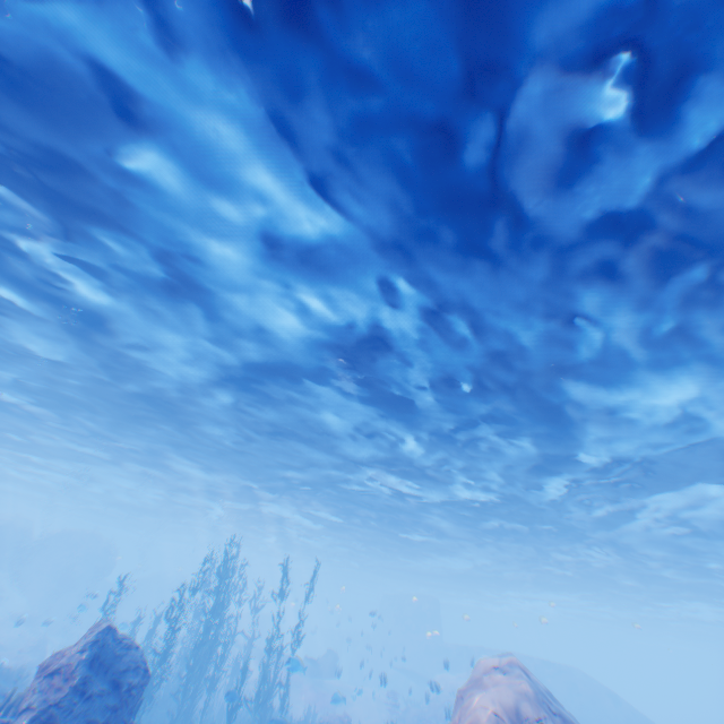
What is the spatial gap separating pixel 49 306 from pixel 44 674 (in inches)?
425

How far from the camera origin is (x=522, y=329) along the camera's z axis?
389 inches

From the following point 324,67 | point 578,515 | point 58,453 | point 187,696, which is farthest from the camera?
point 58,453

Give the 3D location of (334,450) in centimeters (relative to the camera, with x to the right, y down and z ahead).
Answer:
(-143, 457, 1862)

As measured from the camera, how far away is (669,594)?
104 ft

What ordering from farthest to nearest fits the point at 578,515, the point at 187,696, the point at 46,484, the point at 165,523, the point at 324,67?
the point at 165,523 → the point at 46,484 → the point at 578,515 → the point at 187,696 → the point at 324,67

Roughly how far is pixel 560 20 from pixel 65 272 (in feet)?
44.1

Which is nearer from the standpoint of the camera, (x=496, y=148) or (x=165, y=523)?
(x=496, y=148)

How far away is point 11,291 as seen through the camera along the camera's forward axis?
12.3 m

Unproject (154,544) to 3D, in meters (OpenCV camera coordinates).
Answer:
(-38.74, 34.10, 67.56)

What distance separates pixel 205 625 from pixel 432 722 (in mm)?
17502

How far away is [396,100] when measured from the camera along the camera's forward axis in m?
6.18

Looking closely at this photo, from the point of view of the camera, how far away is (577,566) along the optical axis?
29.2 m

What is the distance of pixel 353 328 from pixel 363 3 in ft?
23.2

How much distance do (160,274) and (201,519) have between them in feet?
123

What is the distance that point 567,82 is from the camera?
5.63m

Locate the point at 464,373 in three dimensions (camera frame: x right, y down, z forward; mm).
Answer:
(3347, 388, 11836)

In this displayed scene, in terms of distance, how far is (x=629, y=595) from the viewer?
3488 cm

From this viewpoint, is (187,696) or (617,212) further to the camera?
(187,696)

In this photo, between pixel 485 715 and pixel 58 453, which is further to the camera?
pixel 58 453

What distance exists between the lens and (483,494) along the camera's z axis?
20125mm

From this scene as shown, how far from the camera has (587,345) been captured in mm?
9961

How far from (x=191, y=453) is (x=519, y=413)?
19257 millimetres
